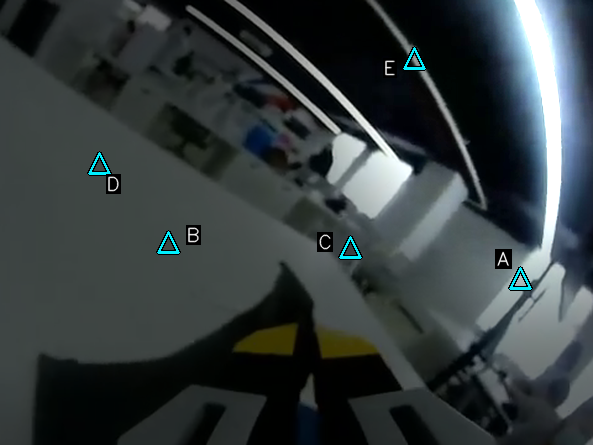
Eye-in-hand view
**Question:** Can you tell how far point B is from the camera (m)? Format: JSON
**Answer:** {"answer_m": 0.46}

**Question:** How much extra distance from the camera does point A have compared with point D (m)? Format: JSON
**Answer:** {"answer_m": 2.87}

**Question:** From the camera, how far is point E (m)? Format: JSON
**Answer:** {"answer_m": 2.19}

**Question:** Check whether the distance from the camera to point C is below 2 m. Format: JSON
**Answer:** {"answer": false}

